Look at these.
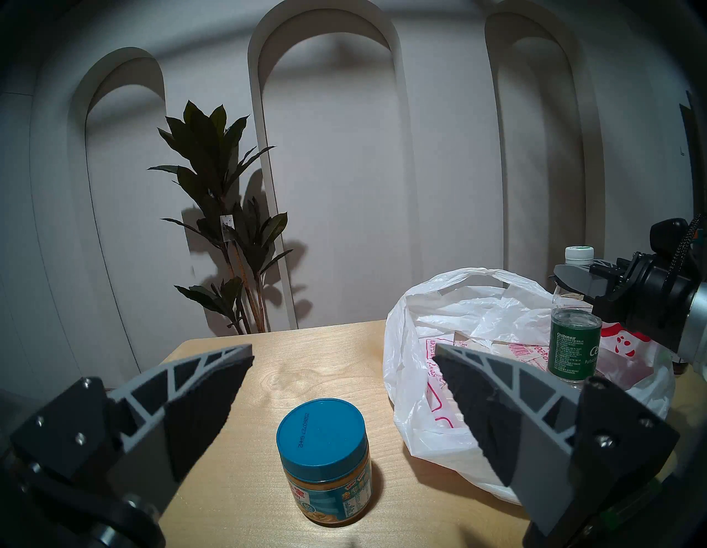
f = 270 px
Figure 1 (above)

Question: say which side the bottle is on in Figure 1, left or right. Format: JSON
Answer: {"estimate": "right"}

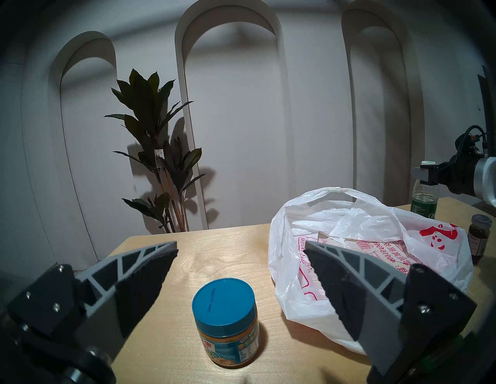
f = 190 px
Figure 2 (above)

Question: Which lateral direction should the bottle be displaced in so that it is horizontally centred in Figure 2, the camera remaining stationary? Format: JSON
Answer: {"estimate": "left"}

